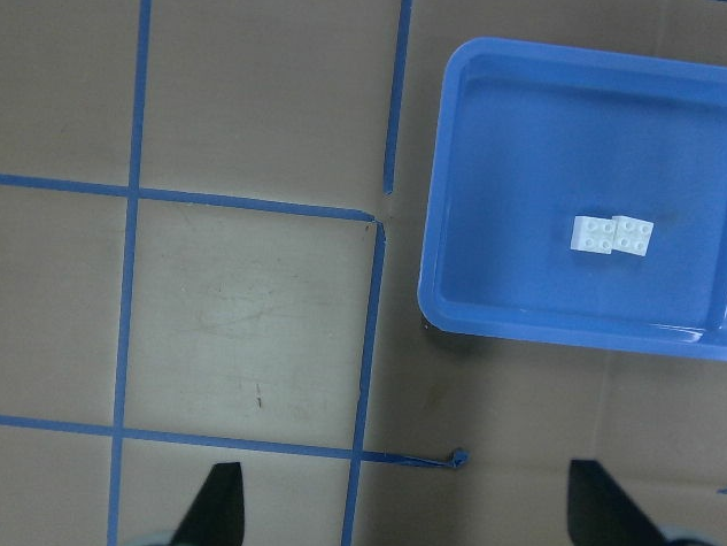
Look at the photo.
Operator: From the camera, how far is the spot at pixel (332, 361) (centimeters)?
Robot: Maybe 52.7 cm.
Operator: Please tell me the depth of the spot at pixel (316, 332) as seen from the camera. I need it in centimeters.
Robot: I'd say 52.4 cm.
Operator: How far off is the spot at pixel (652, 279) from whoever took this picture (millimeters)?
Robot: Maybe 518 mm.
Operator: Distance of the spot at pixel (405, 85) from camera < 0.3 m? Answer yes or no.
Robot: No.
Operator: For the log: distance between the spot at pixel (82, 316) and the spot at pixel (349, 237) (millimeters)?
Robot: Approximately 274 mm.
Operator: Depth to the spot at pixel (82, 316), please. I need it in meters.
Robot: Around 0.523 m.
